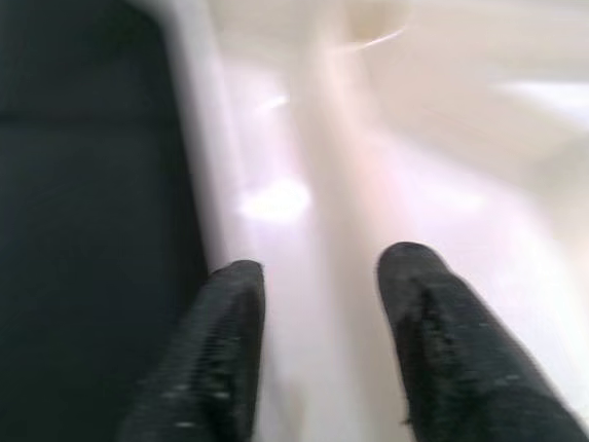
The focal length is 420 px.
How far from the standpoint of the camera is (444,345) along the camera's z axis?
0.216 ft

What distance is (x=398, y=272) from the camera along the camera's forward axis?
0.246 feet

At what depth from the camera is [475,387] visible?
62 millimetres

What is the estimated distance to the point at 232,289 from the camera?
8.1cm

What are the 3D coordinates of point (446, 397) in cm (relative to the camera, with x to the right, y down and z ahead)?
(2.3, 2.7, 6.3)

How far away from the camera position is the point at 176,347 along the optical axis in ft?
0.22

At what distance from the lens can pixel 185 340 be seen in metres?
0.07

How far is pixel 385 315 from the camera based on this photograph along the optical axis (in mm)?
80

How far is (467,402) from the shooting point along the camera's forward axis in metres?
0.06

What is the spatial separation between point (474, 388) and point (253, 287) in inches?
1.74

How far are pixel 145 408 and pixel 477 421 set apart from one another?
47mm

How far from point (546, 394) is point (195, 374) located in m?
0.05

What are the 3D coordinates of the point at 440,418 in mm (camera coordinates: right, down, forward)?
(22, 30, 62)

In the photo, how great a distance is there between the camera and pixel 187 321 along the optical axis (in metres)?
0.07

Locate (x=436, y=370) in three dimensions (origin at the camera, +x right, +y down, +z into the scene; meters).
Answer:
(0.022, 0.024, 0.066)
